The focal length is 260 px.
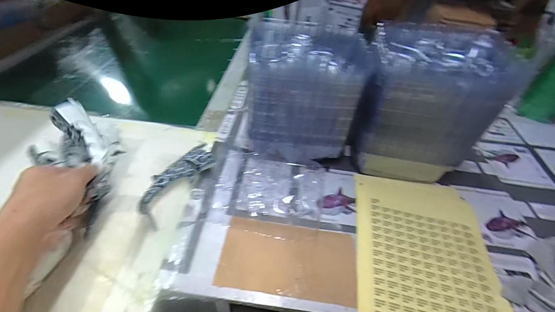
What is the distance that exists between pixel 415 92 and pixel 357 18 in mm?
752

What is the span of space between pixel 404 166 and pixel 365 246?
183mm

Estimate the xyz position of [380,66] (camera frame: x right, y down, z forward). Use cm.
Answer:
(15.8, -13.7, 40.4)

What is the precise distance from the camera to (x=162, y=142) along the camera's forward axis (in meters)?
0.561

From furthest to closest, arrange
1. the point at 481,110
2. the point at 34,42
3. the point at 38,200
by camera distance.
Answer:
the point at 34,42
the point at 481,110
the point at 38,200

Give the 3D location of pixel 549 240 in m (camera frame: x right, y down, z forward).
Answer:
(0.473, 0.146, 0.459)

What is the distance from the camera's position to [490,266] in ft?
1.399

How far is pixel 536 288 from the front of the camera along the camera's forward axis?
0.377 metres

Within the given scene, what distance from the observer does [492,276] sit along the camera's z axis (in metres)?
0.415

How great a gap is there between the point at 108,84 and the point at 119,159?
1.209 ft

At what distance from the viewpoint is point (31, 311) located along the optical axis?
1.069 feet

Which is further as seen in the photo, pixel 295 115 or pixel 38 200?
pixel 295 115

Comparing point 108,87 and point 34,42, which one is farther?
point 34,42

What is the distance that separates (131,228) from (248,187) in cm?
20.0

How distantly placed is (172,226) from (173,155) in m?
0.172

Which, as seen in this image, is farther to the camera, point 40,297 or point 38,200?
point 40,297

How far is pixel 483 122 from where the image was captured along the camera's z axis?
17.08 inches

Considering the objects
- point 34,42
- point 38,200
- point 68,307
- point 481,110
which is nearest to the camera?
point 38,200

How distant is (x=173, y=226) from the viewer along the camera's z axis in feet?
1.383

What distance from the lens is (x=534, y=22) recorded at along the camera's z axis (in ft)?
2.739

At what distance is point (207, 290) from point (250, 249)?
0.267 feet

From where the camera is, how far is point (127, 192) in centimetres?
46.3

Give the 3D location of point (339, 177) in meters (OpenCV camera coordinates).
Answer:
(0.124, 0.044, 0.530)
